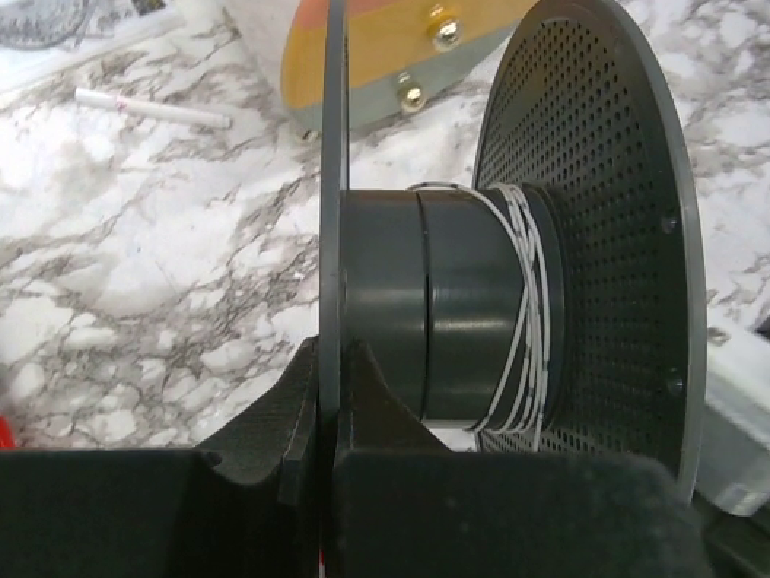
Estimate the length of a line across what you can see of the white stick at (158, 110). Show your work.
Real size ≈ 12.5 cm
Opposite edges: (74, 95), (230, 123)
Size in the image = √((230 − 74)² + (123 − 95)²) = 158 px
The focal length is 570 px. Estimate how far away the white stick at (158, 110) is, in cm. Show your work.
Depth = focal length × real size ÷ size in the image = 570 × 12.5 ÷ 158 = 45.1 cm
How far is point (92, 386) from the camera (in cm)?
41.2
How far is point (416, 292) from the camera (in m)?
0.153
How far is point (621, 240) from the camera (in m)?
0.135
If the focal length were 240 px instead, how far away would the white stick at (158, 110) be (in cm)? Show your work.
Depth = focal length × real size ÷ size in the image = 240 × 12.5 ÷ 158 = 19.0 cm
